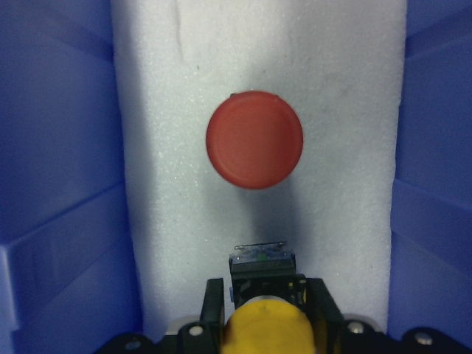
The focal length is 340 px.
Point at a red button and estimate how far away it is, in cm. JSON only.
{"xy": [254, 133], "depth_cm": 13.7}
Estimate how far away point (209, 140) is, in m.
0.139
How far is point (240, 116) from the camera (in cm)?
13.6
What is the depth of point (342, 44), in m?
0.204
